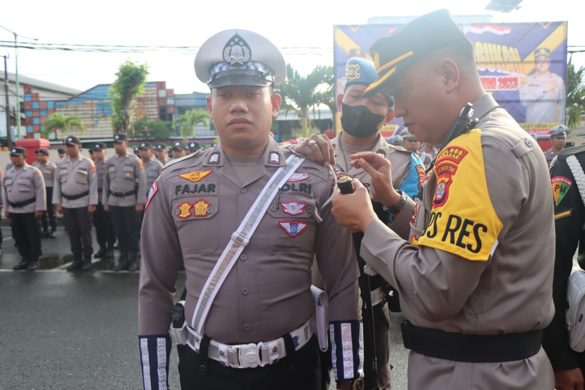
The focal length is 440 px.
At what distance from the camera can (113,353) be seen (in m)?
3.88

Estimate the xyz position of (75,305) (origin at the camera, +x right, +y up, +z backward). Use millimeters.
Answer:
(-2533, -1296, -5184)

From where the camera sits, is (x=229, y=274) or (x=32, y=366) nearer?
(x=229, y=274)

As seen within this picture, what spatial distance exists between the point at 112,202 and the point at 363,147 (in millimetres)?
5661

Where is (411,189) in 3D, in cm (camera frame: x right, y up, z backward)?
(62, 3, -230)

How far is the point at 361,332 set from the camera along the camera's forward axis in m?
1.75

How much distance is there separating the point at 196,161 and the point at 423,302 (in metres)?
1.09

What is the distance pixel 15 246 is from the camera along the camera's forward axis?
28.9ft

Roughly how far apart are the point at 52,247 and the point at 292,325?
8690 millimetres

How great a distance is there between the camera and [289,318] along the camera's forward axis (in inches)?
65.9

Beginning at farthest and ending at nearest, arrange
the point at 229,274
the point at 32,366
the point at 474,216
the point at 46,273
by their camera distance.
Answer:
the point at 46,273
the point at 32,366
the point at 229,274
the point at 474,216

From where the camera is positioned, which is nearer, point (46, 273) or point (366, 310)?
point (366, 310)

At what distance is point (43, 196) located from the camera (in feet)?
24.3

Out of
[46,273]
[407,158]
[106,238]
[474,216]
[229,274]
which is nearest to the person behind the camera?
[474,216]

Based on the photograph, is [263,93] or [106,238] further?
[106,238]

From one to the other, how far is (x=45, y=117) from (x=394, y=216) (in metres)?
59.8

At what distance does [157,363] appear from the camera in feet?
5.61

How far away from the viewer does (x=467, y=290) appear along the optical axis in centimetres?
114

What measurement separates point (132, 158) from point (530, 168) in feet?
22.6

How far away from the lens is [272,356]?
5.36 feet

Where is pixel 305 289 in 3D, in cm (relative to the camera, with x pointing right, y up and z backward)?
(5, -37, -174)

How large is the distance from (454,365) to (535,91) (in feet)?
43.3

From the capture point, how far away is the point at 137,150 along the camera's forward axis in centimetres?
1146
